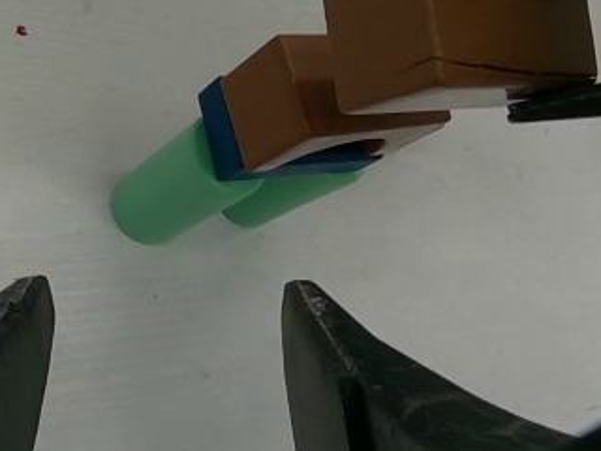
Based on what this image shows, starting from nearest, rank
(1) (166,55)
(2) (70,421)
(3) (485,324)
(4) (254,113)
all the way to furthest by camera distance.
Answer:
(4) (254,113)
(2) (70,421)
(1) (166,55)
(3) (485,324)

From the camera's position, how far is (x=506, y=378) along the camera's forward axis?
377mm

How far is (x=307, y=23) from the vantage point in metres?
0.360

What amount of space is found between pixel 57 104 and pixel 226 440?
0.140 meters

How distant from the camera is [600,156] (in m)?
0.489

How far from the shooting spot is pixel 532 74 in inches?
6.85

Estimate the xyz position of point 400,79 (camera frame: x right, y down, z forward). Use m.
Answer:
(0.021, -0.031, 0.163)

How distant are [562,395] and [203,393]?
212 mm

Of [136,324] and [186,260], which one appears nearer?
[136,324]

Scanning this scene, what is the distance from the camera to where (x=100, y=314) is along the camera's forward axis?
25.3 centimetres

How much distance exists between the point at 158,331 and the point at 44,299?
131 millimetres

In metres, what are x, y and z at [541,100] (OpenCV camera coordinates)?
(0.057, -0.030, 0.185)

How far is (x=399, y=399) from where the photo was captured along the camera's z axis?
87 millimetres

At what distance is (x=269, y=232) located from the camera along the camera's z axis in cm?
31.1

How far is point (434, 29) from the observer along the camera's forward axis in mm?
157

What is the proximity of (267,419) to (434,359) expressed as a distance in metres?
0.099

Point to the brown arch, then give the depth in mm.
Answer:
(284, 102), 197 mm

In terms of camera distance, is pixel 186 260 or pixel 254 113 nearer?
pixel 254 113
